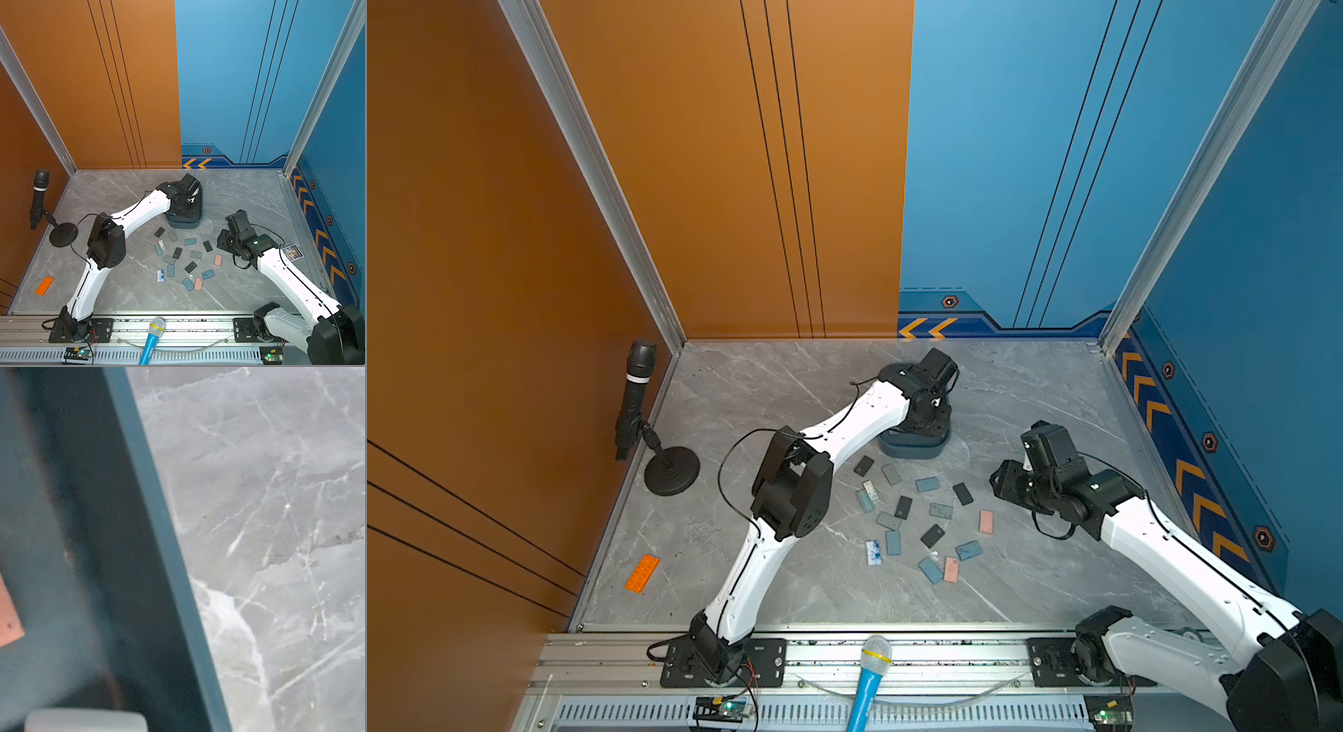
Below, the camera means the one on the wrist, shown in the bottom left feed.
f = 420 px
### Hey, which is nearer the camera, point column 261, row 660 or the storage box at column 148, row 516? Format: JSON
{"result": "storage box at column 148, row 516"}

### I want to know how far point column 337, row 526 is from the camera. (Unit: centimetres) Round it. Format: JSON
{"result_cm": 21}

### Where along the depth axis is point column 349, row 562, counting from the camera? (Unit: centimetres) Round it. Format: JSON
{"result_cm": 21}

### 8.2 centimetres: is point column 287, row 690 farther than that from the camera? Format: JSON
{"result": true}

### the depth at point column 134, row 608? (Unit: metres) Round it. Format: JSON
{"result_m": 0.13}

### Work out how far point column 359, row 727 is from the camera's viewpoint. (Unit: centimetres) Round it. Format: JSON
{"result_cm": 21}

